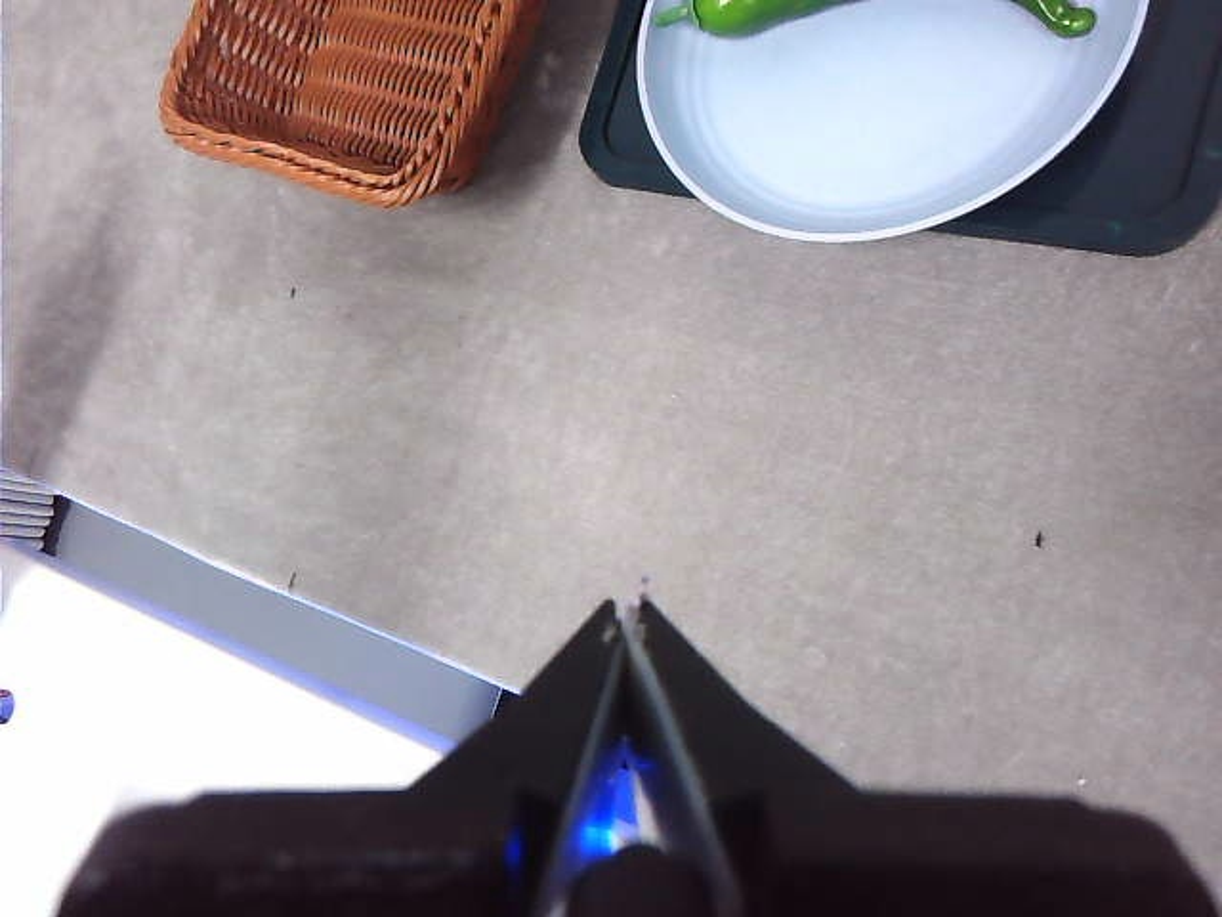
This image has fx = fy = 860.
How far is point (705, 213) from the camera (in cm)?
39.8
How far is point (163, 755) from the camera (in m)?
0.472
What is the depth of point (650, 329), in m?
0.397
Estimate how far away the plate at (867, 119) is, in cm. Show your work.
Physical size ≈ 17.4 cm
Edges: (646, 120), (1089, 120)
Size in pixels = 1089 - 646 = 443 px
Depth = focal length × physical size / size in pixels = 860 × 17.4 / 443 = 33.8 cm
